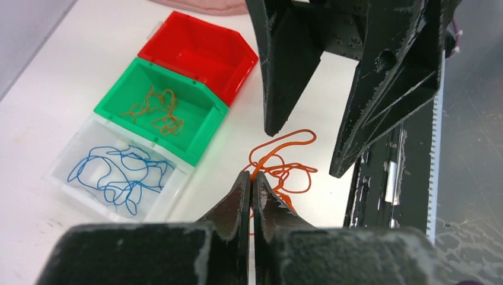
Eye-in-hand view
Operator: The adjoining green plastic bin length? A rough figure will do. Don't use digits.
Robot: seven inches
